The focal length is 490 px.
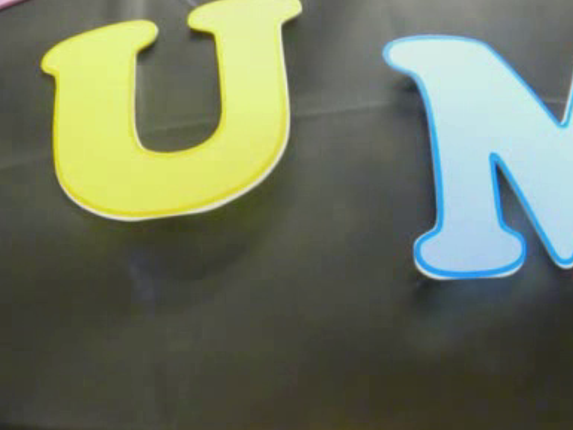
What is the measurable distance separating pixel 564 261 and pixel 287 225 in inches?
12.54

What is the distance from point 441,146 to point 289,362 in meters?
0.326

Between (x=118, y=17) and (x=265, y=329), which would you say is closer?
(x=265, y=329)

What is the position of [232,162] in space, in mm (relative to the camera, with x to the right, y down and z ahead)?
(-58, -68, 531)

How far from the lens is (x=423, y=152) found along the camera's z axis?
527 millimetres

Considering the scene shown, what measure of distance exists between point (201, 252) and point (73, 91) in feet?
1.001

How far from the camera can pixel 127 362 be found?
517 mm

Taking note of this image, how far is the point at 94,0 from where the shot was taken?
61.0 centimetres

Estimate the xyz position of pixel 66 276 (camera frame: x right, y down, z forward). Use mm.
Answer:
(-270, 73, 538)

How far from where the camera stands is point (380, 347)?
495 mm

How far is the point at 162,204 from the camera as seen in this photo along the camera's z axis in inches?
20.80

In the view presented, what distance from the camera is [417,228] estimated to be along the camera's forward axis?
0.512m

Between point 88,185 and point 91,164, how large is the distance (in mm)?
30

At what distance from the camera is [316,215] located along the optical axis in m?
0.526

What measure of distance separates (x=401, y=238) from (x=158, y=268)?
275mm

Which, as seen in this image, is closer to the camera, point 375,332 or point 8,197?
point 375,332

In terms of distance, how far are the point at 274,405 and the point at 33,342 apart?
32.5cm

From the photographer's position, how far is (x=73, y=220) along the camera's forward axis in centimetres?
54.7

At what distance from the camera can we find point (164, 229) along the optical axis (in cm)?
53.7

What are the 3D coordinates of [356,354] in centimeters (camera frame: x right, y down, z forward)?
(7.9, 17.1, 49.6)

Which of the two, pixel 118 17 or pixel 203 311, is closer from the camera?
pixel 203 311
